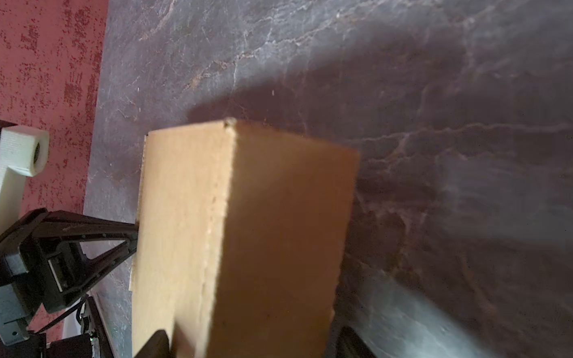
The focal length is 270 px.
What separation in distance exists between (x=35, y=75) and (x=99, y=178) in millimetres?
234

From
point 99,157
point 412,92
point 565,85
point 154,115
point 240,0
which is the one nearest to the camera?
point 565,85

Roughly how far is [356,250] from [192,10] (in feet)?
0.853

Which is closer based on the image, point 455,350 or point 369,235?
point 455,350

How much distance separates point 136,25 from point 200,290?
0.429 meters

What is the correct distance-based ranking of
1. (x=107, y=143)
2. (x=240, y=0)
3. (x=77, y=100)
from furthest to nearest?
(x=77, y=100), (x=107, y=143), (x=240, y=0)

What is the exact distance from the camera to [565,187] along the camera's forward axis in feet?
0.319

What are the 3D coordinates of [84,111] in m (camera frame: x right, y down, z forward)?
(-0.445, -0.139, 0.547)

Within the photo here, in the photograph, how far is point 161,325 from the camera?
0.343 ft

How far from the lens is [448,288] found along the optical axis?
114 millimetres

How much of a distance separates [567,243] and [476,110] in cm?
4.8

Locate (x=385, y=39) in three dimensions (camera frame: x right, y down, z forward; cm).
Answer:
(4.5, -6.1, 13.7)

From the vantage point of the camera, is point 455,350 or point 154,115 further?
point 154,115

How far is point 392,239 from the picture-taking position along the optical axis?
0.421 feet

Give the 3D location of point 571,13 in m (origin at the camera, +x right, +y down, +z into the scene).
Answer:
(0.087, -0.048, 0.100)

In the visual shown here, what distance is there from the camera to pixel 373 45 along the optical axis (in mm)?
141

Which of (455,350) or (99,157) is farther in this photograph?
(99,157)

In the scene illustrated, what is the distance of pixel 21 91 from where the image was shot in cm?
46.4

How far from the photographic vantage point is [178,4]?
284 millimetres

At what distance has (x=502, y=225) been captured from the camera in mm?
106

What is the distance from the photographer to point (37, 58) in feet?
1.546

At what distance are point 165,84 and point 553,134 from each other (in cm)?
30.8

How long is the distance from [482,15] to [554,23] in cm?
2.1
